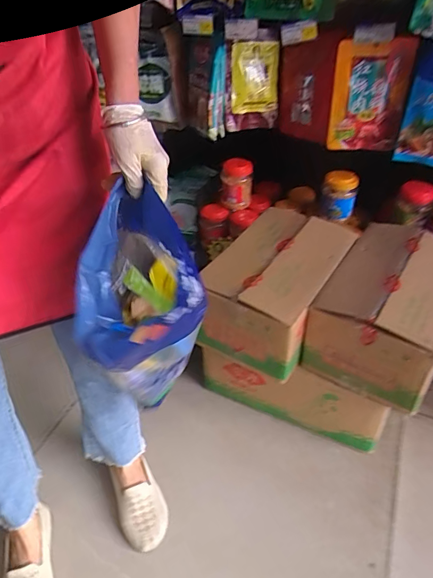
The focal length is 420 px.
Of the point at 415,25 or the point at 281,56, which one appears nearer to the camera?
the point at 415,25

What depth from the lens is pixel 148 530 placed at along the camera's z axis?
0.85 m

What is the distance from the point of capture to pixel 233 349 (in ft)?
3.04

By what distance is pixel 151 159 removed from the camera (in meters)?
0.49

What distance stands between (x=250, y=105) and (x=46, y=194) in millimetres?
767

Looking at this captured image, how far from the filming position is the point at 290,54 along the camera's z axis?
3.551ft

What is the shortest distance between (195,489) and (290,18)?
1.05 m

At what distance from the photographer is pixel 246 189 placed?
1282 mm

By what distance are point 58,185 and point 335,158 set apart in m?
0.99

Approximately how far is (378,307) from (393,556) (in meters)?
0.50

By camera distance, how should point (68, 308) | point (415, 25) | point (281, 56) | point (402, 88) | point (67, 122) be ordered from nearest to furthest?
point (67, 122), point (68, 308), point (415, 25), point (402, 88), point (281, 56)

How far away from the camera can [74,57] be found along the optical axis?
505mm

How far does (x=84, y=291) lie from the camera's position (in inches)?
19.21

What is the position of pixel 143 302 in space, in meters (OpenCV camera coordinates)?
(-0.116, 0.021, 0.677)

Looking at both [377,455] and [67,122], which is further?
[377,455]

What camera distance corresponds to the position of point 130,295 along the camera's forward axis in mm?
677

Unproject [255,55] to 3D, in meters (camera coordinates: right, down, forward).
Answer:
(0.099, -0.589, 1.068)

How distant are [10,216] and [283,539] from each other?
789mm

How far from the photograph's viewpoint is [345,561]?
32.67 inches

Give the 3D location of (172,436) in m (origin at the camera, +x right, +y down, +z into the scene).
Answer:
(-0.106, 0.356, 1.021)

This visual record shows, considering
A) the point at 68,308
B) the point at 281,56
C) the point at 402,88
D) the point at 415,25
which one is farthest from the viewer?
the point at 281,56

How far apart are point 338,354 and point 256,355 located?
0.17 metres

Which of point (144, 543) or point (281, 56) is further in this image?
point (281, 56)
